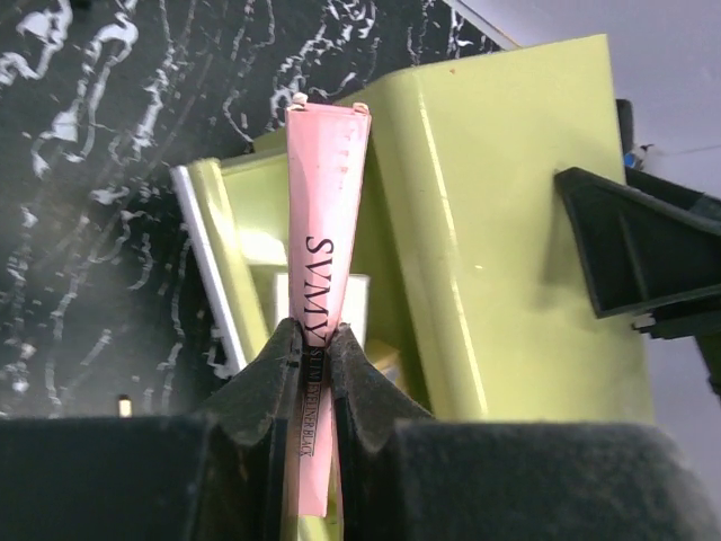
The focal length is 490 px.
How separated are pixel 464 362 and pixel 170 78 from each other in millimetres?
273

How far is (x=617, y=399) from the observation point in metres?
0.317

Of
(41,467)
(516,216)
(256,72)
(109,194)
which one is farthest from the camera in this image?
(256,72)

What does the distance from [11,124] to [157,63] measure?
102mm

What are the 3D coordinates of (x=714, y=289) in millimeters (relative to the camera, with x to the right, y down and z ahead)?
(151, 8, 218)

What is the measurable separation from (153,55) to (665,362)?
0.707m

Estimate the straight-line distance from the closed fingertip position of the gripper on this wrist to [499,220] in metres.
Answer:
0.148

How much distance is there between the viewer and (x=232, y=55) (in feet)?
1.183

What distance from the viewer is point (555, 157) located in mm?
274

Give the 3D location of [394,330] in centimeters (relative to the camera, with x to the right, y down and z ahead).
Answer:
(2.2, 4.0, 32.2)

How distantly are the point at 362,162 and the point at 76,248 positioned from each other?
259 millimetres

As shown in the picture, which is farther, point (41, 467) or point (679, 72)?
point (679, 72)

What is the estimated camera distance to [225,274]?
0.742ft

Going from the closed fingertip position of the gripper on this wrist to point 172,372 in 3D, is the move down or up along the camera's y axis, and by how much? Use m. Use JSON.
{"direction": "down", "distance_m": 0.055}

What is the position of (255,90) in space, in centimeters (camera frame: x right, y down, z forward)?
(-8.2, -13.9, 37.2)

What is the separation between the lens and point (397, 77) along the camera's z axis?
0.753 ft

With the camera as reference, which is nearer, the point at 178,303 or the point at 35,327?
the point at 35,327

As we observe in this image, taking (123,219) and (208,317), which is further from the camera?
(208,317)

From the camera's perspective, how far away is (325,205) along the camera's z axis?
0.399 feet

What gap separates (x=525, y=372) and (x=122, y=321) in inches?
10.23

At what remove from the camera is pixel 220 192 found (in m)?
0.224

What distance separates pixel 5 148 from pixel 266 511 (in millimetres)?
316

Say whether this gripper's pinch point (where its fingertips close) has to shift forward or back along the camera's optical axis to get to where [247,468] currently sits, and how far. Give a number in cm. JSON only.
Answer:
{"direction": "back", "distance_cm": 10.4}

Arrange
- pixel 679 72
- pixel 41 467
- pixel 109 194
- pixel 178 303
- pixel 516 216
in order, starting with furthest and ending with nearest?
pixel 679 72 > pixel 178 303 > pixel 109 194 > pixel 516 216 > pixel 41 467

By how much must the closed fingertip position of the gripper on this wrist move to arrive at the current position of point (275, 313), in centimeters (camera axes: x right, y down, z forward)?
(-3.1, 0.4, 10.7)

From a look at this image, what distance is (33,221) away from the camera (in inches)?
11.32

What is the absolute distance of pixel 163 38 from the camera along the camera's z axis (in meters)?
0.330
